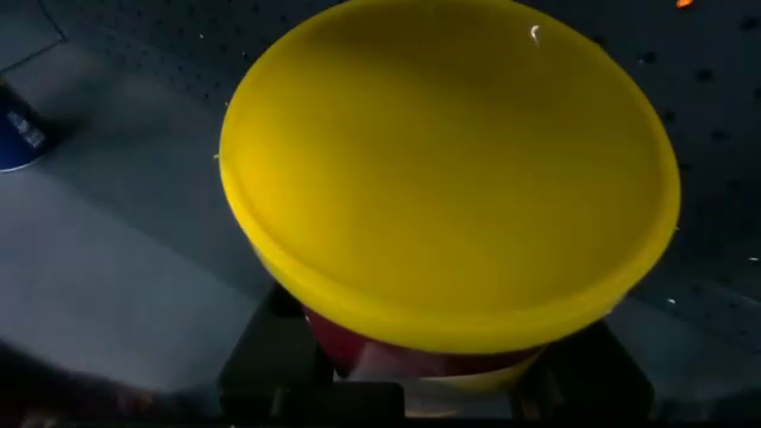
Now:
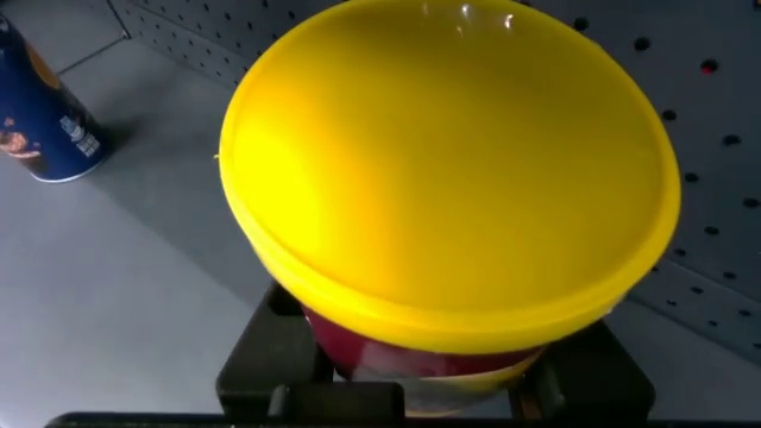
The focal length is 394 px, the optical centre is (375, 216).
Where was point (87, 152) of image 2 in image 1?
[34, 144]
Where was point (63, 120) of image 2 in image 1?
[10, 115]
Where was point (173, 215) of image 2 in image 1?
[120, 196]
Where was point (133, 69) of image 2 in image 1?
[74, 70]
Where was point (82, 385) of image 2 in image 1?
[46, 335]
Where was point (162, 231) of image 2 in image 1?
[111, 209]
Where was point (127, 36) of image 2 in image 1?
[63, 39]
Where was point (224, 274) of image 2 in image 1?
[168, 240]
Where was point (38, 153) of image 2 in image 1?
out of view
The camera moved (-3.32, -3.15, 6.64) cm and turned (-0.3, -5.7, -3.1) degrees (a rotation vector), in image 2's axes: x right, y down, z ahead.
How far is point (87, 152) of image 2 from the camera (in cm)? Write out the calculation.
Match in image 1: (34, 144)
Lens distortion: small
With the camera's turn undone = (34, 144) rotated by (0.3, 5.7, 3.1) degrees = (101, 131)
Disparity in y = 131 − 152 = -21 px
Pixels from centre = 131 − 216 = -85 px
Depth = (focal length × move down − pixels from centre × move ahead) ÷ disparity = (394 × (-3.15) − (-85) × 6.64) ÷ (-21) = (-1241.1 − (-564.4)) ÷ (-21) = -676.7 ÷ (-21) = 32.2 cm
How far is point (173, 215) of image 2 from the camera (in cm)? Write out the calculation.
Match in image 1: (120, 196)
Lens distortion: small
With the camera's turn undone = (120, 196) rotated by (0.3, 5.7, 3.1) degrees = (174, 183)
Disparity in y = 183 − 215 = -32 px
Pixels from centre = 183 − 216 = -33 px
Depth = (focal length × move down − pixels from centre × move ahead) ÷ disparity = (394 × (-3.15) − (-33) × 6.64) ÷ (-32) = (-1241.1 − (-219.12)) ÷ (-32) = -1021.98 ÷ (-32) = 31.9 cm
